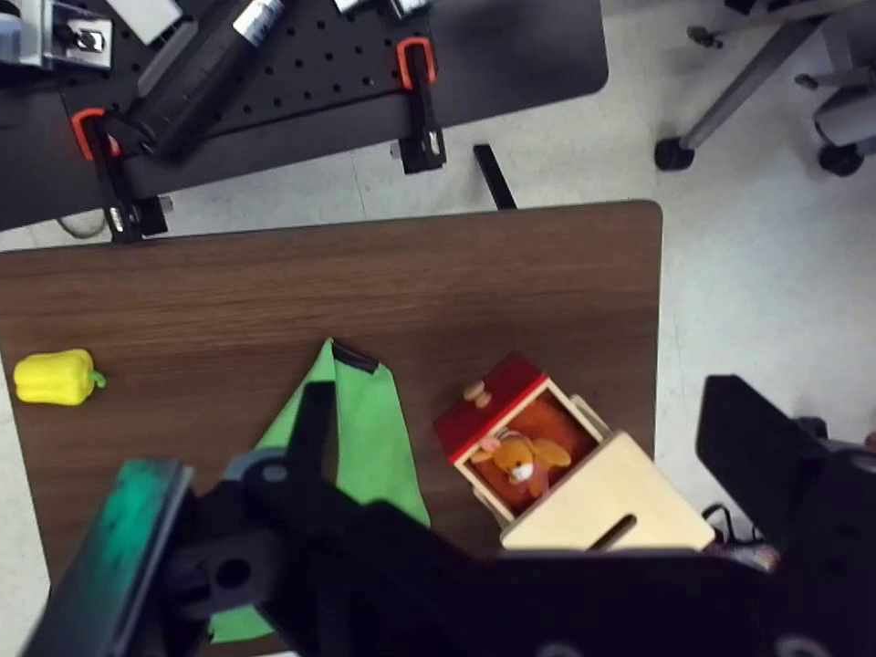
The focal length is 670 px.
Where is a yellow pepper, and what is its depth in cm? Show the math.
Location: (56, 377)
Edges: (55, 352), (62, 406)
Span in the image = sqrt((62 - 55)^2 + (406 - 352)^2) = 54 px
True span: about 4.9 cm
Distance from the camera = focal length * true span / span in the image = 670 * 4.9 / 54 = 60.8 cm
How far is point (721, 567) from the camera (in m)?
0.095
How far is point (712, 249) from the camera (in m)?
1.392
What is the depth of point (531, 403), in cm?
58.7
